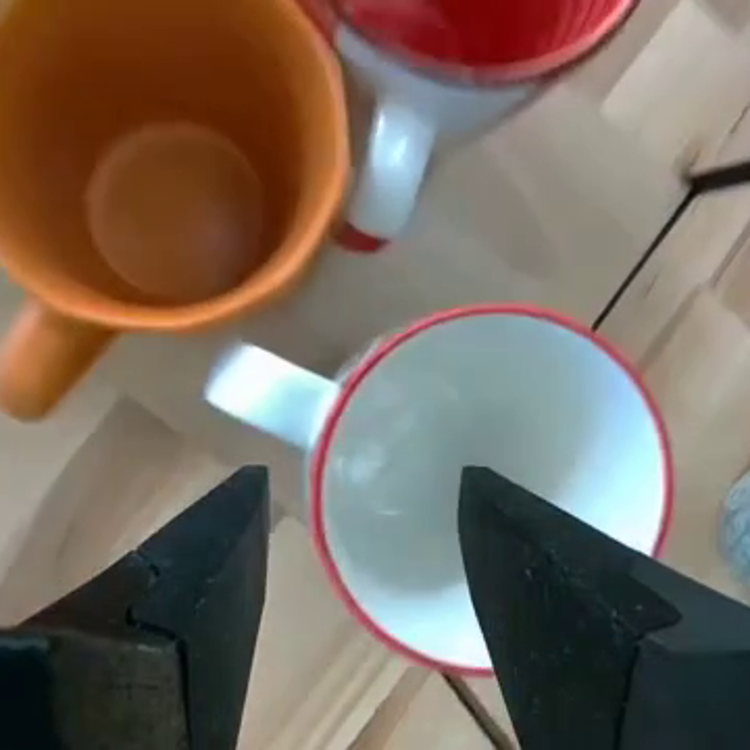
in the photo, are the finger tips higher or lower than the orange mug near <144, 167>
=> lower
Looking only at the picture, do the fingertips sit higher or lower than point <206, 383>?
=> lower
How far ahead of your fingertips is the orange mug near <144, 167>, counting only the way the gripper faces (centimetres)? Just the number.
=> 15.4
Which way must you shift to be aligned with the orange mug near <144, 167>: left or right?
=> left
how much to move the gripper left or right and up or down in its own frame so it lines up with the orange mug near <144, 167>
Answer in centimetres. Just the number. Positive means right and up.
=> (-7.1, 4.5)
